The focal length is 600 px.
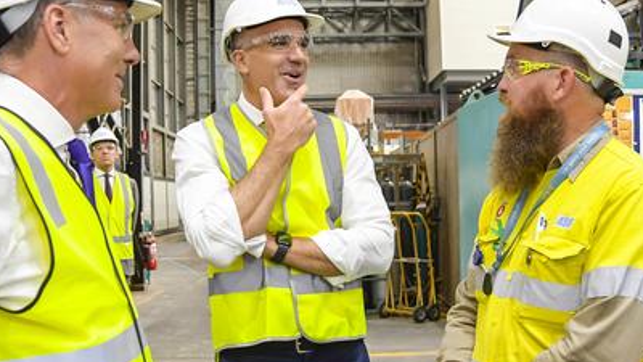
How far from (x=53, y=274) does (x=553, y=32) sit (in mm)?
1388

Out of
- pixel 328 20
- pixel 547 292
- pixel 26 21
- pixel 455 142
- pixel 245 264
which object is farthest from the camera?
pixel 328 20

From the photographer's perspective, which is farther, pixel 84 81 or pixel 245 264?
pixel 245 264

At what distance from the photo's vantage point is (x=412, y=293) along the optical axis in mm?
8252

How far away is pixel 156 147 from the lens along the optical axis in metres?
18.3

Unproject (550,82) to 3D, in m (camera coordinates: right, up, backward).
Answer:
(0.65, 0.28, -1.69)

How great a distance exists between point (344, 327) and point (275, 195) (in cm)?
46

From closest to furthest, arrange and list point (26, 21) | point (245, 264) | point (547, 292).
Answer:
point (26, 21) < point (547, 292) < point (245, 264)

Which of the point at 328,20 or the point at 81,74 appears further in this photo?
the point at 328,20

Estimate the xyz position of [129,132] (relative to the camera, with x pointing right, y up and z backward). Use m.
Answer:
(-4.55, 1.14, -14.66)

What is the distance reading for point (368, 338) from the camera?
675cm

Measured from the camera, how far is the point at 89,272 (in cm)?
118

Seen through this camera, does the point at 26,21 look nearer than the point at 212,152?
Yes

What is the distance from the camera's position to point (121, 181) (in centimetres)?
747

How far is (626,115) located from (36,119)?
8.04 feet

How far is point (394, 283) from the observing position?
8.24 meters

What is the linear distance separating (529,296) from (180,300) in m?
8.34

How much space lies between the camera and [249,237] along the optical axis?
5.68 ft

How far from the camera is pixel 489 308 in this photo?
5.48 ft

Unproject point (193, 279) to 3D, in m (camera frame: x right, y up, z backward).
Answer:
(-2.37, -1.83, -11.40)

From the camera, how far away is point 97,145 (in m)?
7.67

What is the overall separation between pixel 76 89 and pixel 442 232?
7129 mm

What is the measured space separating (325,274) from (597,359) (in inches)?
31.2
